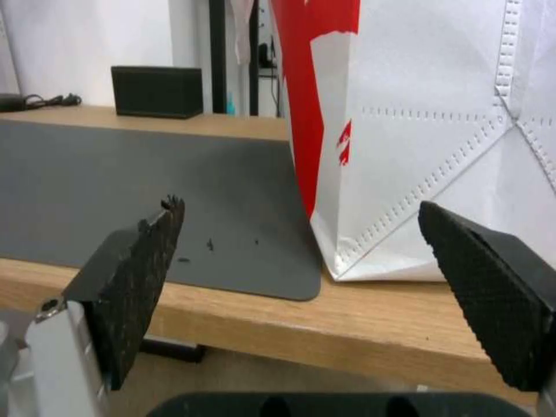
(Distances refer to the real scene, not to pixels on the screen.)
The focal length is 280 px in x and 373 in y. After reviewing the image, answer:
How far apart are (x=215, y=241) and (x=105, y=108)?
0.817 m

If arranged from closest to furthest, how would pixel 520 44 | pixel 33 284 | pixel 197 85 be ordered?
pixel 520 44
pixel 33 284
pixel 197 85

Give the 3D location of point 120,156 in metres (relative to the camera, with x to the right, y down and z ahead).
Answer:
(-0.305, -0.076, 0.549)

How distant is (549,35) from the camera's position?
0.191 meters

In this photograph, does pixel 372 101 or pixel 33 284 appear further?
pixel 33 284

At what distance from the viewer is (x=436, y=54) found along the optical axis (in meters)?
0.205

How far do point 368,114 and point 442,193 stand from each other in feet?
0.266

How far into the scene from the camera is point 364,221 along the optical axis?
0.249m

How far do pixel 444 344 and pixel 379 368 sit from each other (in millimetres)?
55

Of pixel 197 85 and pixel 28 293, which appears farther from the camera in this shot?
pixel 197 85

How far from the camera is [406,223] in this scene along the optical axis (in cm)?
24.4

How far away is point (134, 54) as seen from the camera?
84.8cm

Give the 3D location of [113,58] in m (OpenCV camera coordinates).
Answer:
(-0.503, -0.346, 0.861)

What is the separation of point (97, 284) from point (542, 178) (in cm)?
30.2

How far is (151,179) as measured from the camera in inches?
18.16

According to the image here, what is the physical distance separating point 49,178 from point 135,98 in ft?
1.525

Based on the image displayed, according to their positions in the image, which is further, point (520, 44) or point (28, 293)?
point (28, 293)

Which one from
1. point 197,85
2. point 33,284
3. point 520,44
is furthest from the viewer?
point 197,85

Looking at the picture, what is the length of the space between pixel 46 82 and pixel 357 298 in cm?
113.0

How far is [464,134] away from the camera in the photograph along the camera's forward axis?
0.219 meters

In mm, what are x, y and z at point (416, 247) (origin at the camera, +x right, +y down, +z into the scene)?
(125, 26, 248)

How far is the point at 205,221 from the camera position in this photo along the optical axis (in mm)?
354

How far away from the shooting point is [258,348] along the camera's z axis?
0.809 feet
